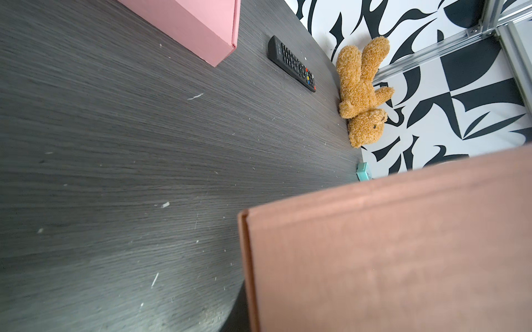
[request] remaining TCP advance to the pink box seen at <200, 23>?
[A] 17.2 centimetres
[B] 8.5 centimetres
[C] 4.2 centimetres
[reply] A
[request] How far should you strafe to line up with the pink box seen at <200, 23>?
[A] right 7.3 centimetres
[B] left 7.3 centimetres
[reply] B
